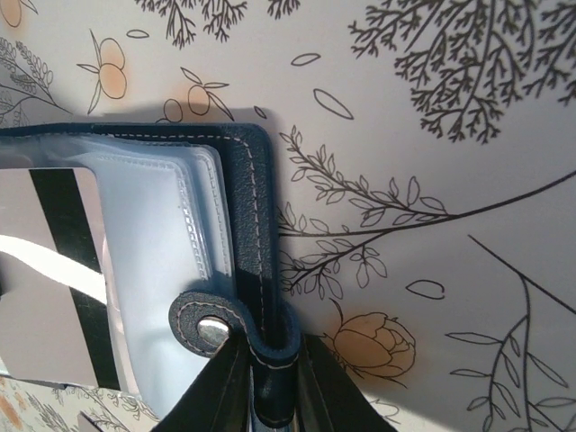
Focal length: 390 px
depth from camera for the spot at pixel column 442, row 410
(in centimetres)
8.1
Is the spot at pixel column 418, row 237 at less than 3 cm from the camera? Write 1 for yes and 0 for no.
0
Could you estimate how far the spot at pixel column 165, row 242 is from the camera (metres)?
0.095
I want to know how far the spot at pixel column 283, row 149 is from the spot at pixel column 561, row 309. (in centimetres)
5.6
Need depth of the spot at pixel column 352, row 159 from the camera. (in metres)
0.073
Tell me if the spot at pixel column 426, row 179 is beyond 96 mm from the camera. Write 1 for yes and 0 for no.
0
